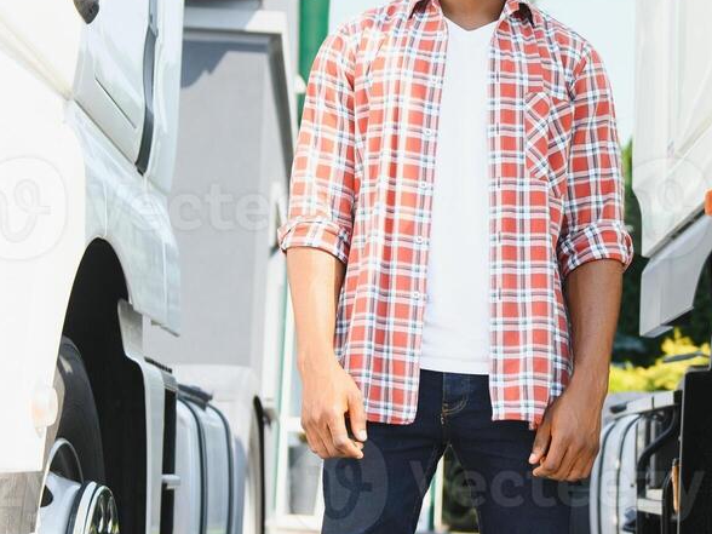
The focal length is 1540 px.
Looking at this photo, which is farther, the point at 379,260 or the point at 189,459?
the point at 189,459

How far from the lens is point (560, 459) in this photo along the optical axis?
2.87 meters

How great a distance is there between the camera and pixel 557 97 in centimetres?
312

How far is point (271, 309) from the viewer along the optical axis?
1334 cm

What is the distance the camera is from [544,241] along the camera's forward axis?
9.87 ft

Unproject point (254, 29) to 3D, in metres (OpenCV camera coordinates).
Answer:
(-0.72, -1.70, 11.04)

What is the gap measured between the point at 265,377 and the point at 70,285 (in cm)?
984

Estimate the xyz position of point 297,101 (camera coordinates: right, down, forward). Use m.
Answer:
(-0.63, -1.77, 16.52)

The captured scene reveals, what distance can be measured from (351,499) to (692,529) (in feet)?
3.18

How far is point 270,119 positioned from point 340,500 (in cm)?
895

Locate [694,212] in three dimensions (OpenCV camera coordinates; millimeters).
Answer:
(801, -129, 3625)

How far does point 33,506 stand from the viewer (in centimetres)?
238

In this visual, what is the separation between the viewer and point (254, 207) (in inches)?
430

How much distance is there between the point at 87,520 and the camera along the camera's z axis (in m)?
2.96

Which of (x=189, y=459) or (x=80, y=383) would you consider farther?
(x=189, y=459)

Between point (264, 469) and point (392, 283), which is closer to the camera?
point (392, 283)

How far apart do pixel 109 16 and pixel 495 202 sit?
0.91 metres

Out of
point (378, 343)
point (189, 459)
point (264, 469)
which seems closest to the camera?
point (378, 343)

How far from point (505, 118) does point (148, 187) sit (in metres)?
1.17

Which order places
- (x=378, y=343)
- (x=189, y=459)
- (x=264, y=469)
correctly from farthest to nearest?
(x=264, y=469) > (x=189, y=459) > (x=378, y=343)

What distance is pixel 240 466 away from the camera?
20.7ft

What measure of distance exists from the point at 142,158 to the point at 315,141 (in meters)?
0.79

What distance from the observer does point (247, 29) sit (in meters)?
11.0
